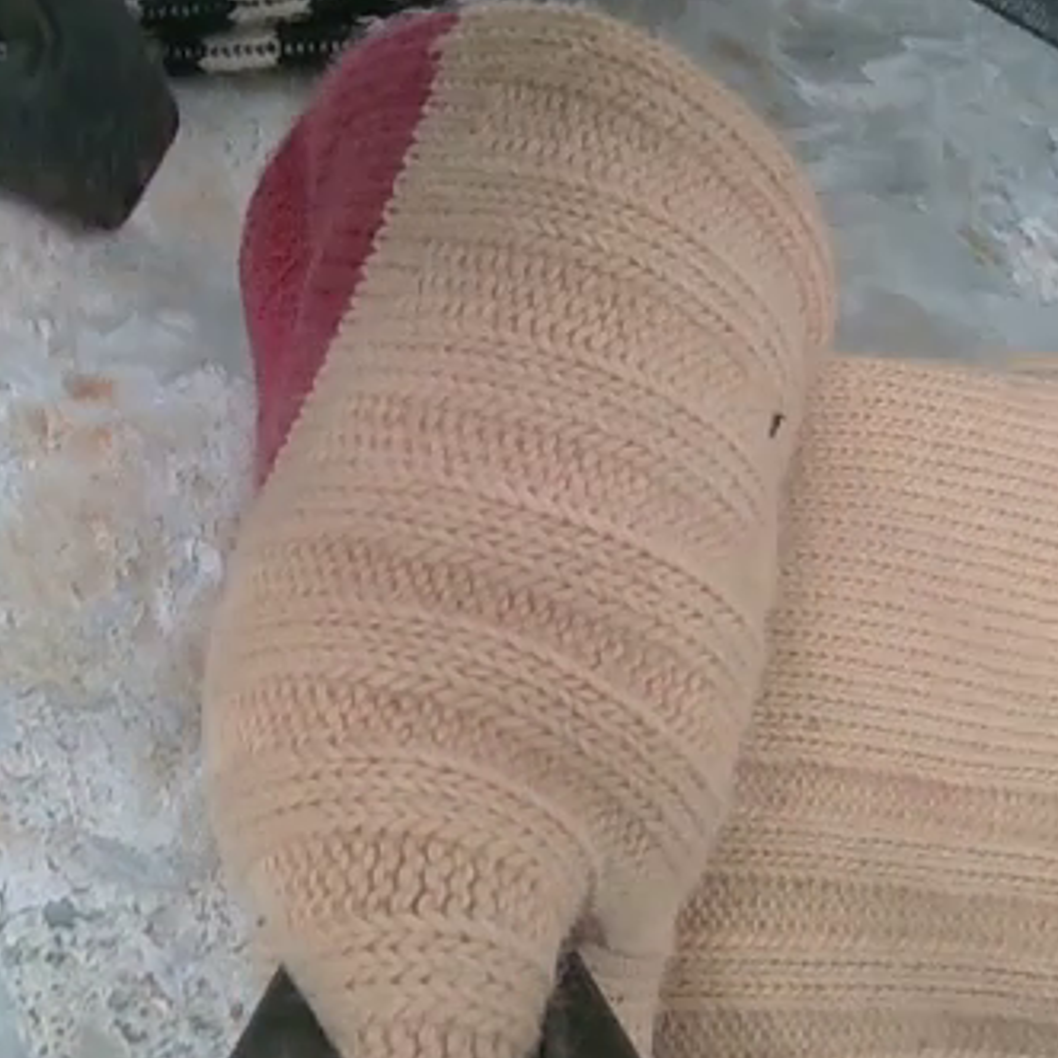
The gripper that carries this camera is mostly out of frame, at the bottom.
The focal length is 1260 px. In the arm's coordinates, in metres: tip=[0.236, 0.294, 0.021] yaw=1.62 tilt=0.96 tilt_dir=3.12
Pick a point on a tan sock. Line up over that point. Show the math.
Tan sock: at (522, 586)
Spot straight below the gripper: (432, 1008)
Error right in the picture ≈ 0.003 m
Error up in the picture ≈ 0.023 m
Picture right, in the arm's axes = (cos(yaw), sin(yaw)) = (cos(1.62), sin(1.62)) = (-0.049, 0.999)
Picture up, in the arm's axes = (-sin(yaw), cos(yaw)) = (-0.999, -0.049)
Move = error right · picture right + error up · picture up = 0.003 · (-0.049, 0.999) + 0.023 · (-0.999, -0.049) = (-0.023, 0.002) m
Goal = tip + move = (0.236, 0.294) + (-0.023, 0.002) = (0.213, 0.296) m
Length of the move = √((-0.023)² + 0.002²) = 0.023 m
Lined up before moving (within 0.02 m)? 0.023 ≥ 0.02, so no
